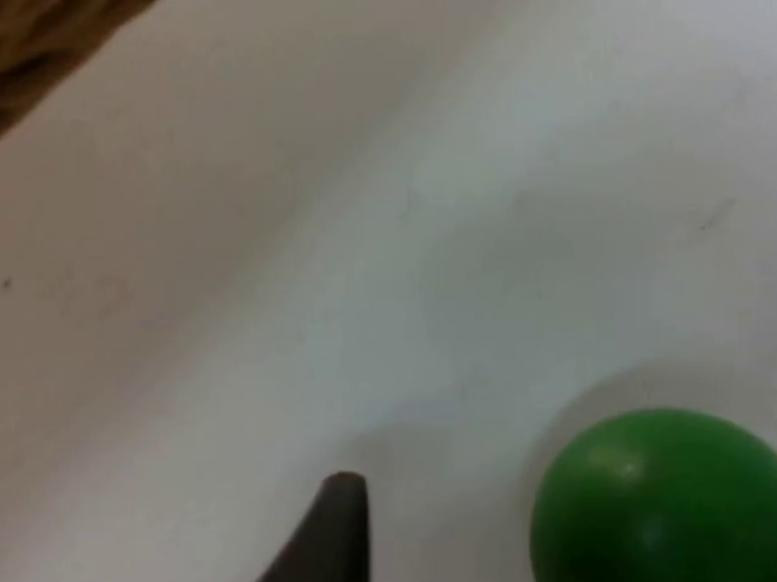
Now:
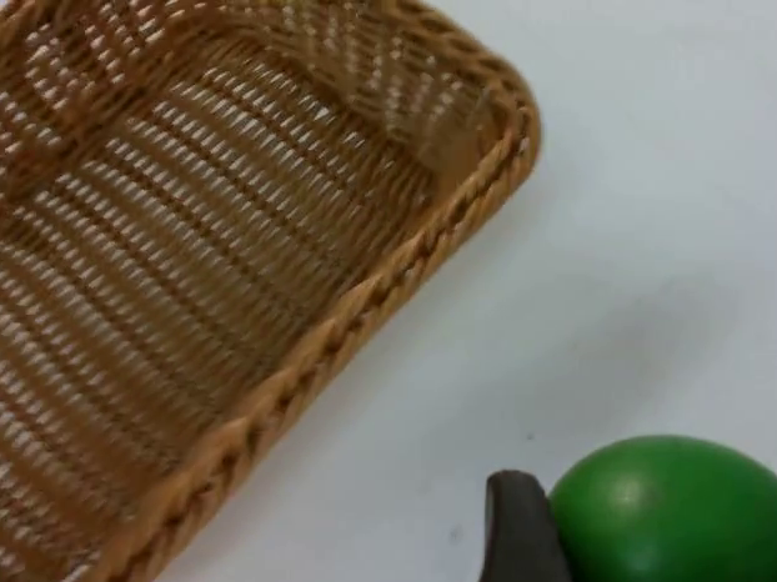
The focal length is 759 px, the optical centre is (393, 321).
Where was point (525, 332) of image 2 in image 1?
[532, 206]
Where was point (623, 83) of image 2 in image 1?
out of view
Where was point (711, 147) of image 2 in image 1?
out of view
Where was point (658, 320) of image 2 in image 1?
out of view
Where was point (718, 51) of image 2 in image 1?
out of view
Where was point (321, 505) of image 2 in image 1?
out of view
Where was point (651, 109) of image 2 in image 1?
out of view
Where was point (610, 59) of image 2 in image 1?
out of view
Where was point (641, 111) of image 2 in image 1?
out of view
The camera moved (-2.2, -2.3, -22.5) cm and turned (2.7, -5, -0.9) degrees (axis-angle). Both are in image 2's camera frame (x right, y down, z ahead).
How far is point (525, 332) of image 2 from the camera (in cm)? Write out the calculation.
Same point in image 1: (532, 206)
Lens distortion: small
Corrected for the turn = (532, 206) rotated by (-2.7, 5, 0.9) degrees = (602, 243)
Disparity in y = 243 - 332 = -89 px
Pixels from centre = 243 - 321 = -78 px
Depth = (focal length · move down - pixels from centre · move ahead) / disparity = (759 · (-2.3) - (-78) · (-22.5)) / (-89) = (-1745.7 - 1755) / (-89) = -3500.7 / (-89) = 39.3 cm
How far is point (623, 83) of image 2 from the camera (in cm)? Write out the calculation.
Same point in image 1: out of view, so can't triangulate
Estimated depth ≈ 45.3 cm
